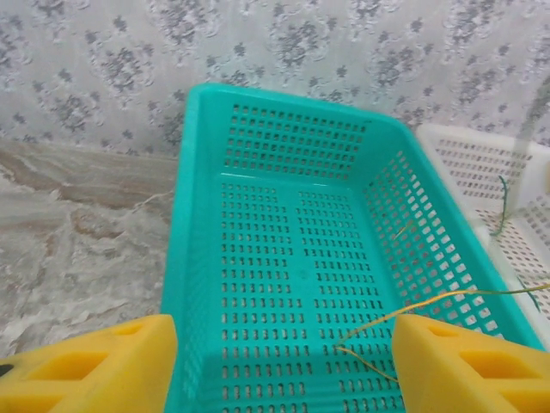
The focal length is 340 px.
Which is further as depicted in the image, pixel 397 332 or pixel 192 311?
pixel 192 311

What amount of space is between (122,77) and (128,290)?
0.224 metres

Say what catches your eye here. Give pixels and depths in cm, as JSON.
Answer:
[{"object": "teal perforated plastic basket", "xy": [292, 137], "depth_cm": 40.7}]

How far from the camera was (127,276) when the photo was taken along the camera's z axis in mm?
304

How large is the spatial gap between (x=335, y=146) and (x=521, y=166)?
0.294 metres

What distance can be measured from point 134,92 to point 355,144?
266mm

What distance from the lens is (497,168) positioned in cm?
48.5

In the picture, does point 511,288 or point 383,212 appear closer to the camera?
point 511,288

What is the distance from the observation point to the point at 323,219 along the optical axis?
411 millimetres

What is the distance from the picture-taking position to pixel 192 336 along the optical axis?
0.219 m

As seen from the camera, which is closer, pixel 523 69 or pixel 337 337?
pixel 337 337

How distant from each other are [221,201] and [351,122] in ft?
0.598

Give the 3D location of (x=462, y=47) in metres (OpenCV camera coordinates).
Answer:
(0.205, -0.178, 0.372)

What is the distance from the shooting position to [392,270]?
1.213ft

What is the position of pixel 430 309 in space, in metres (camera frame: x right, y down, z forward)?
(0.143, 0.096, 0.316)

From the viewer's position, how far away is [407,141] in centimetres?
39.5

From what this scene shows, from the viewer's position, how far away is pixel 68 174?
0.364m

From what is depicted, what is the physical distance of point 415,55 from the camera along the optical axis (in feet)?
1.225
